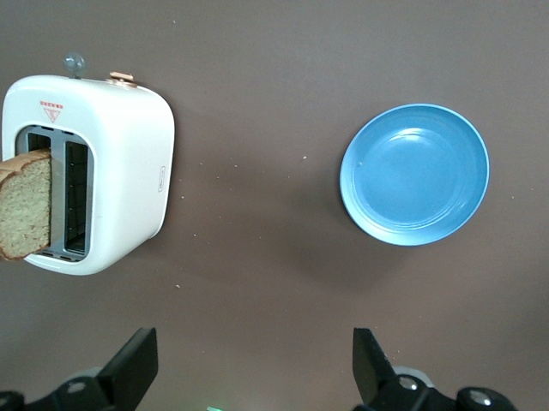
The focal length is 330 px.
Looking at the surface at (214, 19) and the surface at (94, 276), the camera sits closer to the surface at (214, 19).
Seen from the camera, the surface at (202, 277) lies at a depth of 55.8 cm.
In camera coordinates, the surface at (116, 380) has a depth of 11.4 cm.
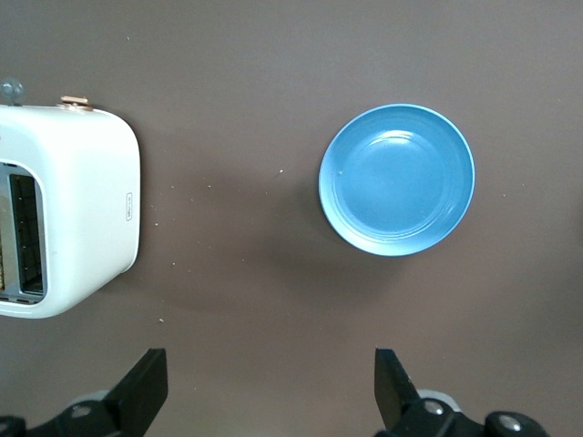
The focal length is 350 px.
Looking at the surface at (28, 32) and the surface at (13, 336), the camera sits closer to the surface at (28, 32).
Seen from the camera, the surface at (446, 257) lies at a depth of 50.4 cm.
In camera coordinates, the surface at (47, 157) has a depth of 33.1 cm.
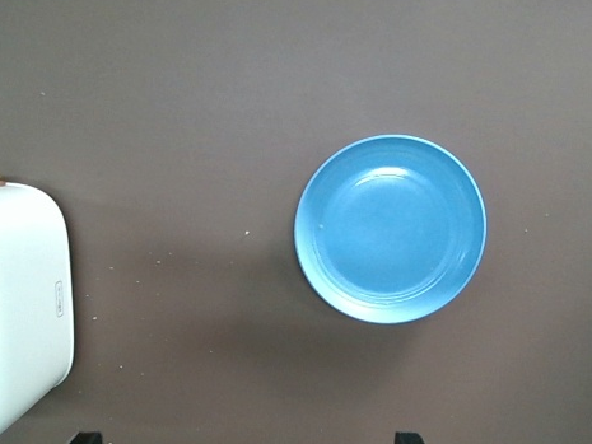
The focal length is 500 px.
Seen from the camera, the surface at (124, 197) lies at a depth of 53.1 cm.
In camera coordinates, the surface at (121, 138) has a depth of 52.4 cm.
